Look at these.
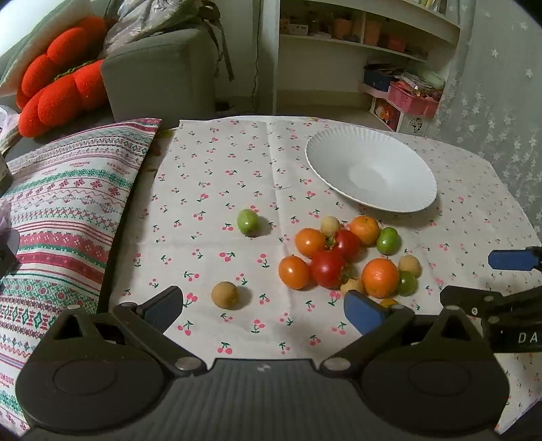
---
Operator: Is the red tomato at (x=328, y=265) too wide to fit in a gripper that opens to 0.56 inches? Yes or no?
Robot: yes
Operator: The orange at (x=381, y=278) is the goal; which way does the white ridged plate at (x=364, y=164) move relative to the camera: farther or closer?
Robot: closer
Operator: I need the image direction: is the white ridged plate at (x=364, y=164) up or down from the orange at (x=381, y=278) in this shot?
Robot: up
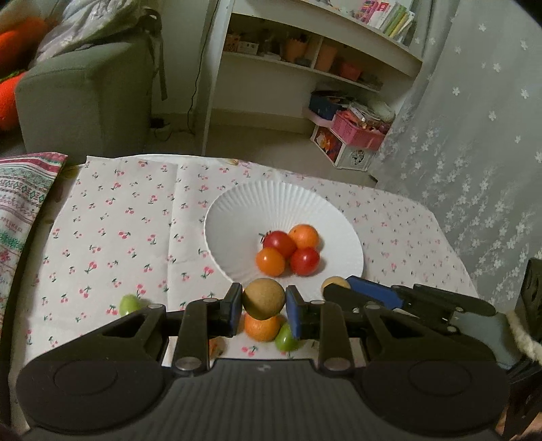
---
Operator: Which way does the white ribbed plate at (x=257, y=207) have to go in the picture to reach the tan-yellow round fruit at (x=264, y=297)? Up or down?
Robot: down
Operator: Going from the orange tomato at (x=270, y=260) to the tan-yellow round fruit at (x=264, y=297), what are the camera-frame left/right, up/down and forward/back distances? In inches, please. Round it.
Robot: 0 to the left, 0 down, 6 back
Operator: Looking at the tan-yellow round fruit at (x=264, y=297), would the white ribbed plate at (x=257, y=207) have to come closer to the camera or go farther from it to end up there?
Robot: closer
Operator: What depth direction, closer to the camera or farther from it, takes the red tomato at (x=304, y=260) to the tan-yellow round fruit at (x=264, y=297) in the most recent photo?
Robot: closer
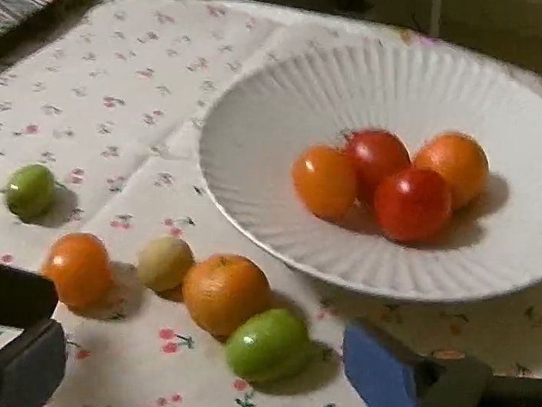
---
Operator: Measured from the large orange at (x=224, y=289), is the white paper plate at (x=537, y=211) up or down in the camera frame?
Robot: up
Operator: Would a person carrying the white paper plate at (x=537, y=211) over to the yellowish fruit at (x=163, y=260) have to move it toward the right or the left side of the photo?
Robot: left
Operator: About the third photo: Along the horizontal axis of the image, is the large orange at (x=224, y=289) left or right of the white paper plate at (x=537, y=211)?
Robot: left
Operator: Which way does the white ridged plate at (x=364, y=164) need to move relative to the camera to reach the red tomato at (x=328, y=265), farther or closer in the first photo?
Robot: closer
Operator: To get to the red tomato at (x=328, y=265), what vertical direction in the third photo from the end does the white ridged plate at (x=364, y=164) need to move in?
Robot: down
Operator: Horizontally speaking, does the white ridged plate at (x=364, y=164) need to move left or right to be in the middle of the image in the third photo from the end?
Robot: left
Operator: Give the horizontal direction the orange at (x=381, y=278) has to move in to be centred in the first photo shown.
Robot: left
